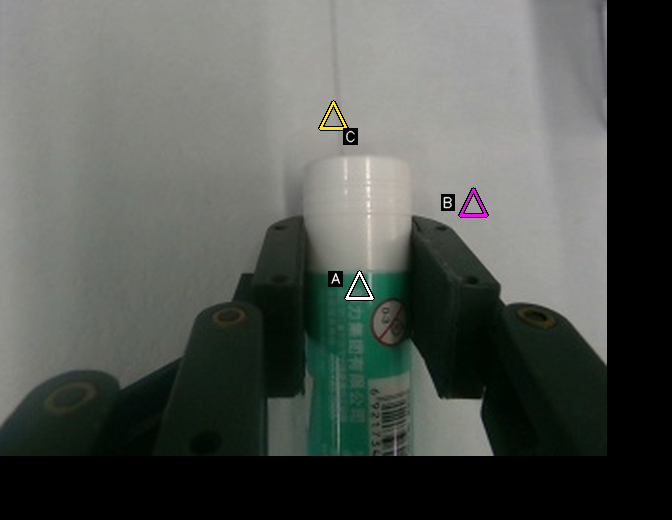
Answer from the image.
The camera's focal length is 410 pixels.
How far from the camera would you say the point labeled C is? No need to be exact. approx. 116 mm
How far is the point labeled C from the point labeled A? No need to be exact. approx. 54 mm
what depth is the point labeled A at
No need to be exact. approx. 86 mm
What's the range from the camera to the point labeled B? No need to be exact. approx. 117 mm
